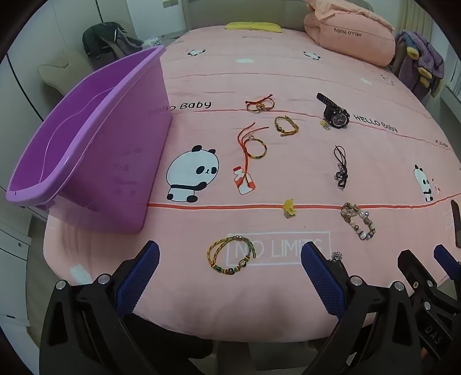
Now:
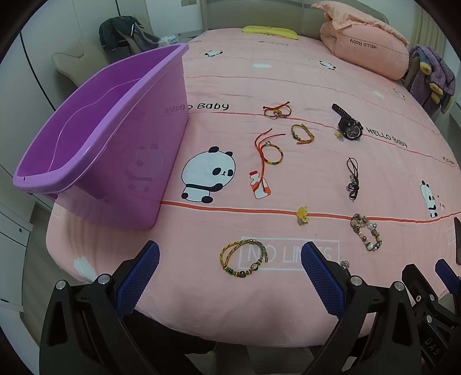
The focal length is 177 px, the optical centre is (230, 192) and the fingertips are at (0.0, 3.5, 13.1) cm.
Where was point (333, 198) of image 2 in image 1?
[321, 188]
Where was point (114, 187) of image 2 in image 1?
[99, 193]
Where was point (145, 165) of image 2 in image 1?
[131, 169]
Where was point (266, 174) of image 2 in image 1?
[250, 169]
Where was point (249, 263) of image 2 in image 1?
[237, 259]
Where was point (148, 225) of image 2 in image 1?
[137, 228]
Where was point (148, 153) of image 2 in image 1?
[133, 157]
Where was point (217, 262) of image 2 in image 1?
[205, 261]
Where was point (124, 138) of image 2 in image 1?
[107, 143]
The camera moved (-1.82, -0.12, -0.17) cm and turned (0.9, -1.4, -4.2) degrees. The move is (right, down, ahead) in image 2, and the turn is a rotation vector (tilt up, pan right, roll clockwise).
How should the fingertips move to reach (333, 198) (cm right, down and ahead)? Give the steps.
Same point in image 1: (321, 188)
Lens distortion: too large to triangulate
Depth by eye ≈ 26.9 cm
Right of the camera ≈ 17.7 cm
Down from the camera ≈ 0.9 cm
From the fingertips = (right, down, depth) - fingertips = (17.7, 0.9, 26.9) - (0.0, 3.5, 13.1) = (17.7, -2.6, 13.8) cm
Would closing now pinch that exact spot? no
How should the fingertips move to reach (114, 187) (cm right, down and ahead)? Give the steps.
Same point in image 1: (99, 193)
Lens distortion: too large to triangulate
Depth by eye ≈ 15.3 cm
Right of the camera ≈ -11.9 cm
Down from the camera ≈ -0.5 cm
From the fingertips = (right, down, depth) - fingertips = (-11.9, -0.5, 15.3) - (0.0, 3.5, 13.1) = (-11.9, -4.0, 2.2) cm
Would closing now pinch that exact spot? no
